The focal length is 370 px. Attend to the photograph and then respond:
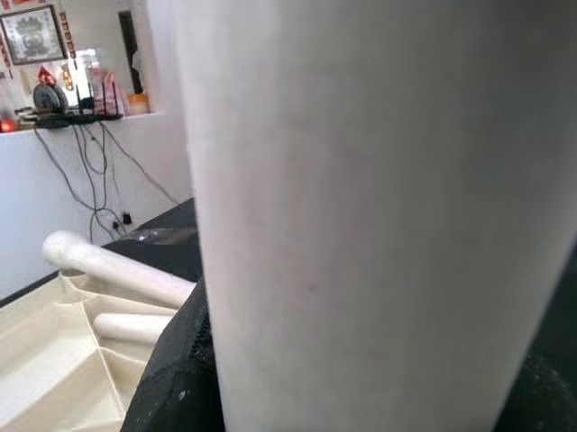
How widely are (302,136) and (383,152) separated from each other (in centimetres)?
1.3

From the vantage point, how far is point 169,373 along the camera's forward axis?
64mm

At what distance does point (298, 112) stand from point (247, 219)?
19mm

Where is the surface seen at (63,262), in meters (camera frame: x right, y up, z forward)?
(-0.270, -0.063, 0.442)

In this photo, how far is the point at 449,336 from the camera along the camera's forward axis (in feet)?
0.201

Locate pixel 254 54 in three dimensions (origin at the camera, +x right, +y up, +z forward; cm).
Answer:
(-0.5, 2.5, 5.8)

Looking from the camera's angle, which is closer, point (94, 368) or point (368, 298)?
point (368, 298)

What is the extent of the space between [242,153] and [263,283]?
22 millimetres

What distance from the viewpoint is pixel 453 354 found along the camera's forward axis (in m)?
0.062

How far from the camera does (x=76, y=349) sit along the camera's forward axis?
1.147 feet

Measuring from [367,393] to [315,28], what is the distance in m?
0.060

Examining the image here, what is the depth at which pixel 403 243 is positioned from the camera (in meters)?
0.059

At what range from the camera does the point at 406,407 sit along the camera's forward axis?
6.3 centimetres

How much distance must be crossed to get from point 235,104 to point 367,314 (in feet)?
0.134

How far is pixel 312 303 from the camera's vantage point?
6.2 cm

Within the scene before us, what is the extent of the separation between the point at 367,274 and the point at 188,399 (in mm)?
36

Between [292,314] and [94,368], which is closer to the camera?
[292,314]

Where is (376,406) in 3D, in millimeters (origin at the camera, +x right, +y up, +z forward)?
(15, -34, 64)

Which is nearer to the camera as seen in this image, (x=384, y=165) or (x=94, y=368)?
(x=384, y=165)

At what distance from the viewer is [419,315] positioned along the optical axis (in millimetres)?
61

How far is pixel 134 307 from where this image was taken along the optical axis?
39.5 cm
